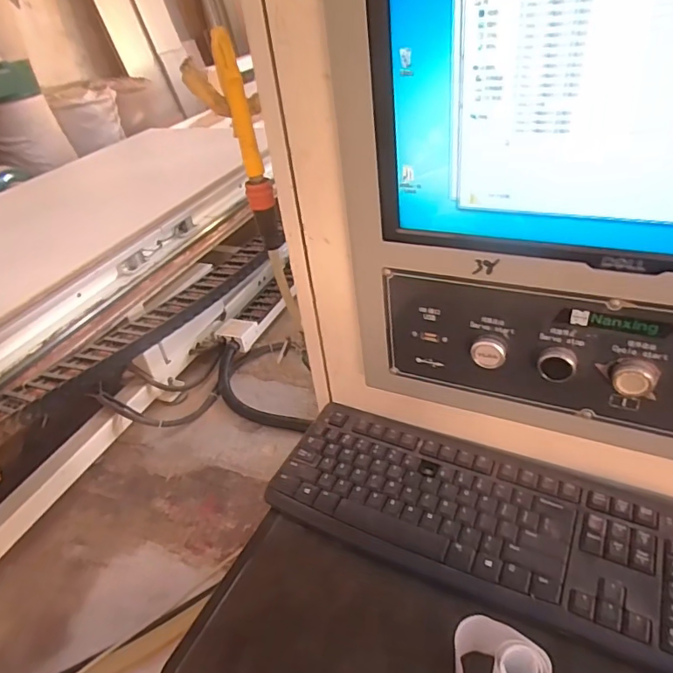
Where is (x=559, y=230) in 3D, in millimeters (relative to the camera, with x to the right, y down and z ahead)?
(162, -77, 366)

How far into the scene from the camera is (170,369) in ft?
7.419

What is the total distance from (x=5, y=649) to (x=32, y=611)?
0.112 m

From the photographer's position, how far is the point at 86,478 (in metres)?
1.939

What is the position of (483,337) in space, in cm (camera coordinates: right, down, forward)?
(12.6, 0.1, 42.9)

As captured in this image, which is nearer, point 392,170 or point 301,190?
point 392,170

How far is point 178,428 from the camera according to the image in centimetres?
210.0

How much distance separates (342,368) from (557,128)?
33.1 centimetres

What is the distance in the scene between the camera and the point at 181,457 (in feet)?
6.699

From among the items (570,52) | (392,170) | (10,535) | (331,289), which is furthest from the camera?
(10,535)

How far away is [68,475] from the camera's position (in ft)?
6.193

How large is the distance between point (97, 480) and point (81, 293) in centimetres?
73.0

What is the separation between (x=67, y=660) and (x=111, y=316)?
1.118 metres

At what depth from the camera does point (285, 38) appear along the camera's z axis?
0.379 m

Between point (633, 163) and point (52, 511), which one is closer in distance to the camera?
point (633, 163)

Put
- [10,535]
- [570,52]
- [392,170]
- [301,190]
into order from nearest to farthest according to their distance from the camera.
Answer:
[570,52] < [392,170] < [301,190] < [10,535]

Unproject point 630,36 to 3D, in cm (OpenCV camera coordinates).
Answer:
(16.6, -17.0, 28.5)

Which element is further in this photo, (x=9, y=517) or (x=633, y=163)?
(x=9, y=517)

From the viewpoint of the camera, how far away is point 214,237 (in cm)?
228.4

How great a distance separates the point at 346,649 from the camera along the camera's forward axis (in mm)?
411

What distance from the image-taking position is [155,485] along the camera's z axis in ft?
6.249

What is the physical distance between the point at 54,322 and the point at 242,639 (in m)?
1.614

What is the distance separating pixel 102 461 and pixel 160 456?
0.215m
